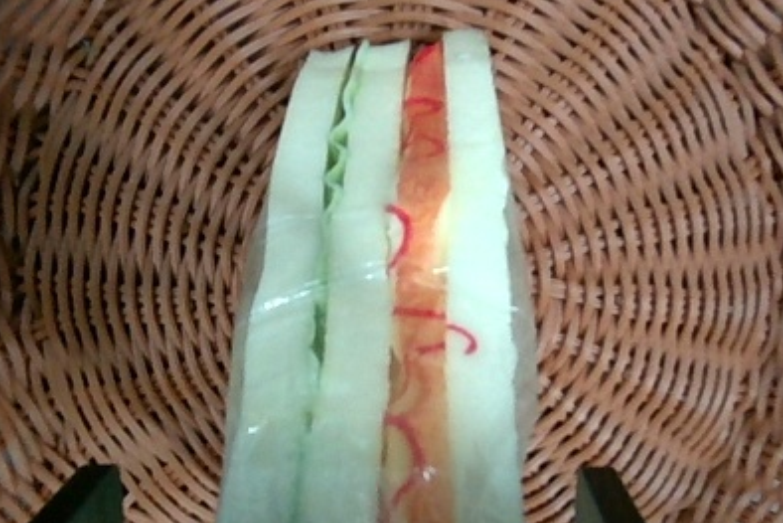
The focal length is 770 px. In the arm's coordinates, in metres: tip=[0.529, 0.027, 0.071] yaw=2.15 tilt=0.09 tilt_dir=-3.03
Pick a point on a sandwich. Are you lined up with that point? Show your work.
Sandwich: pixel (386, 380)
Spot straight below the gripper: (355, 478)
Error right in the image ≈ 0.006 m
Error up in the image ≈ 0.028 m
Image right, in the arm's axes = (cos(yaw), sin(yaw)) = (cos(2.15), sin(2.15)) = (-0.547, 0.837)
Image up, in the arm's axes = (-sin(yaw), cos(yaw)) = (-0.837, -0.547)
Move = error right × image right + error up × image up = 0.006 × (-0.547, 0.837) + 0.028 × (-0.837, -0.547) = (-0.027, -0.010) m
Target = tip + move = (0.529, 0.027) + (-0.027, -0.010) = (0.502, 0.017) m
Length of the move = √((-0.027)² + (-0.010)²) = 0.029 m
Lined up (within 0.02 m)? 0.029 ≥ 0.02, so no
